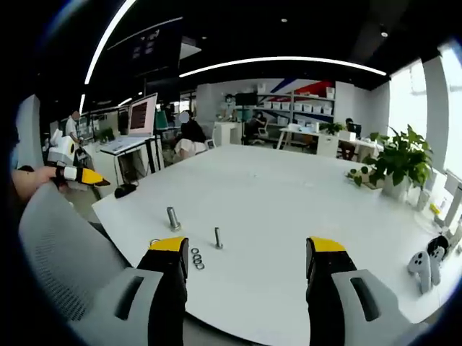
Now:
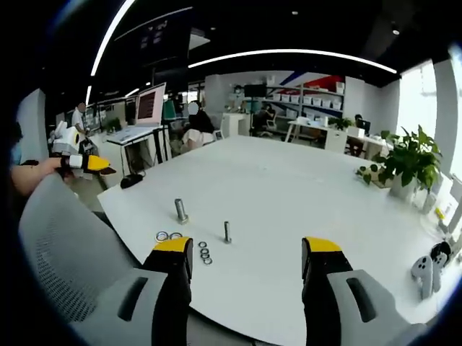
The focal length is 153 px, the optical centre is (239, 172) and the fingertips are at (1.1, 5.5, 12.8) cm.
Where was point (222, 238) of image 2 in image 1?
[214, 244]
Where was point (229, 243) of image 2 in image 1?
[220, 248]
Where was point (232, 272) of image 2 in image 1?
[225, 277]
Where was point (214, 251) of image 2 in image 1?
[206, 257]
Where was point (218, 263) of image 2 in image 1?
[210, 268]
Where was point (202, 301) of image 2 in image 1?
[196, 305]
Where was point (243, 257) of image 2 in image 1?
[235, 262]
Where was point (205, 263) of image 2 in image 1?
[198, 268]
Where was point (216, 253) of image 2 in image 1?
[208, 259]
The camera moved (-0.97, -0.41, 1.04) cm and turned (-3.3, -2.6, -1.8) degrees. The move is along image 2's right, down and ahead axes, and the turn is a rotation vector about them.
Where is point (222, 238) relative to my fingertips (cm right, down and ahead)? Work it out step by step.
In image 1: (214, 244)
Lens distortion: small
With the camera's turn undone = (214, 244) rotated by (3.3, 2.6, 1.8) degrees = (220, 232)
Disparity in y = 232 - 238 = -6 px, too small to triangulate
Estimated depth ≈ 33.0 cm
Right of the camera ≈ -4.0 cm
Down from the camera ≈ 15.2 cm
Offset = (right, down, depth) - fingertips = (-4.0, 15.2, 33.0) - (1.1, 5.5, 12.8) = (-5.1, 9.7, 20.2) cm
Is that point where the fingertips would close? no
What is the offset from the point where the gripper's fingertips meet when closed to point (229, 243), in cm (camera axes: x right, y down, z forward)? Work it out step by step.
In image 1: (220, 248)
Lens distortion: small
With the camera's turn undone = (220, 248) rotated by (3.3, 2.6, 1.8) degrees = (225, 236)
Disparity in y = 236 - 243 = -7 px, too small to triangulate
Estimated depth ≈ 31.7 cm
Right of the camera ≈ -2.4 cm
Down from the camera ≈ 15.9 cm
Offset = (right, down, depth) - fingertips = (-2.4, 15.9, 31.7) - (1.1, 5.5, 12.8) = (-3.5, 10.4, 18.9) cm
Is that point where the fingertips would close? no
